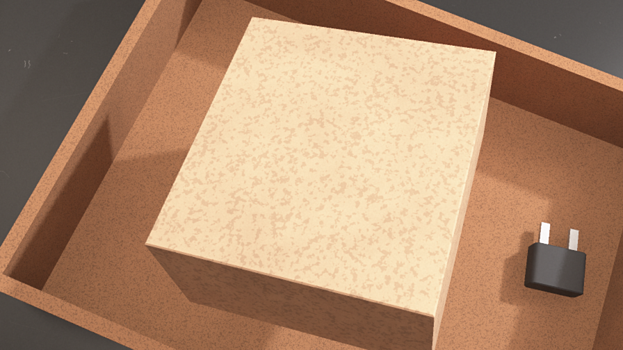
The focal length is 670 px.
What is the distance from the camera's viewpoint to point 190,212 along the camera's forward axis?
35.1 cm

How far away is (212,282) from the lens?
0.365m

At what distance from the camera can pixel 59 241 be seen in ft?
1.552

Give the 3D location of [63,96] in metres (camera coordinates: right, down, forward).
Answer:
(-0.195, -0.062, 0.530)

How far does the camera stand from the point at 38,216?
42.5 centimetres

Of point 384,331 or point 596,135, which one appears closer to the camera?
point 384,331

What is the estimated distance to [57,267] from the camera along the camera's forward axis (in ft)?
1.584

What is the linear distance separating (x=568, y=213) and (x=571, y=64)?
0.384 feet

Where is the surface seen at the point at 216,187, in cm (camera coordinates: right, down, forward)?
(-5.0, 0.7, 35.7)

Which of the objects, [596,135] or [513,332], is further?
[596,135]

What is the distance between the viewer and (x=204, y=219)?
34.8 cm

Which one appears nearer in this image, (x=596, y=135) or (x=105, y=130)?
(x=105, y=130)

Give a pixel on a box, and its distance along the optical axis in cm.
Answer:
(329, 184), 34.9 cm

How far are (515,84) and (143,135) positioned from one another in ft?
0.954

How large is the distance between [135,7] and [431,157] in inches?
12.78

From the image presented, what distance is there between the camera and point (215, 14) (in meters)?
0.560

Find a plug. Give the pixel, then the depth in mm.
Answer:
(555, 265), 487 mm

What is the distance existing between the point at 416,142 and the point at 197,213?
121mm

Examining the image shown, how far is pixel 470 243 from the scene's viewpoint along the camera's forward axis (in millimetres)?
508
